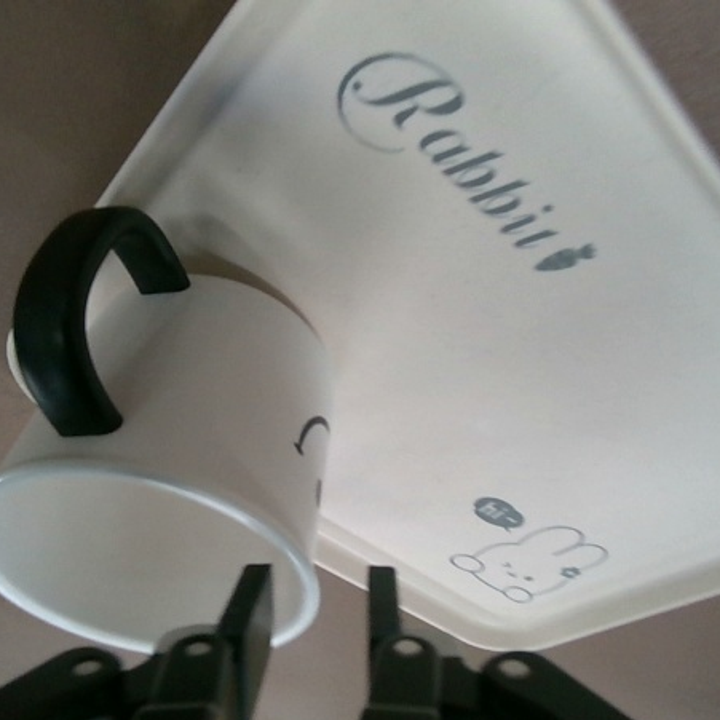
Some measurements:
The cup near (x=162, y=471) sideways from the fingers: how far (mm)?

left: 31 millimetres

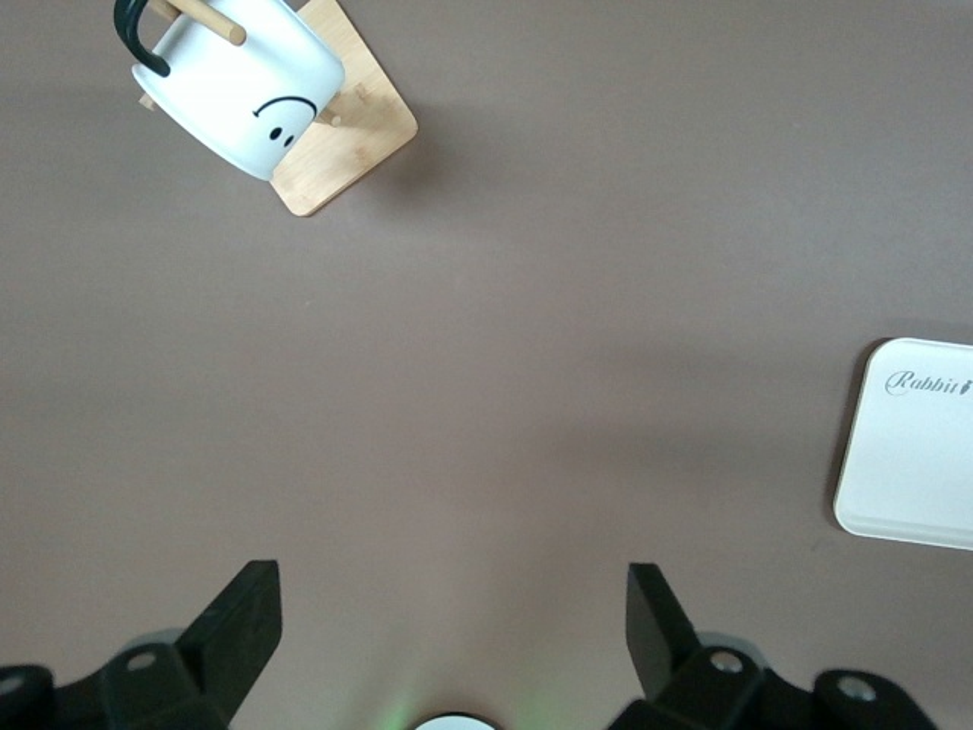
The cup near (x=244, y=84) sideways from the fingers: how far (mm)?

left: 126 millimetres

